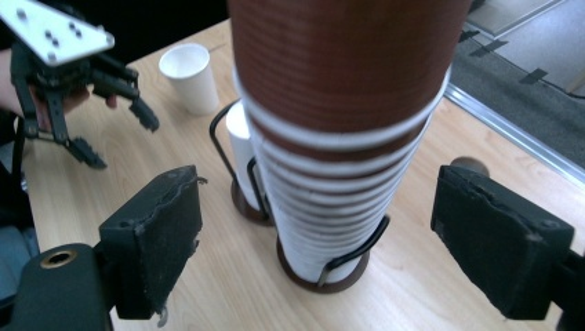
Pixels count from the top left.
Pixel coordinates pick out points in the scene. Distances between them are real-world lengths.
I want to know how far the point at (x=322, y=273) is from the point at (x=209, y=46).
Around 51.1 centimeters.

I'm trying to figure out if the point at (x=209, y=46) or the point at (x=500, y=55) is closer to the camera. Which?
The point at (x=209, y=46).

Which is nearer to the camera, would you say: the point at (x=173, y=250) or the point at (x=186, y=127)?
The point at (x=173, y=250).

Quick one: depth of the point at (x=504, y=61)?
Around 147.0 centimeters.

Give me the depth of the point at (x=322, y=273).
Around 27.2 centimeters.

